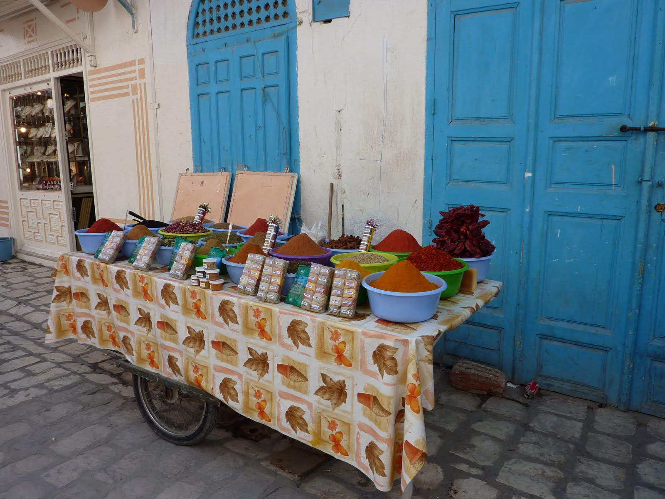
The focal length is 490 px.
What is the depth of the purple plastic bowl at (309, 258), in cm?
246.7
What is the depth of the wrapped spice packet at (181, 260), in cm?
259.6
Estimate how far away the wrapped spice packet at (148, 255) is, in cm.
278.1
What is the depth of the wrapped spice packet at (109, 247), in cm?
293.9
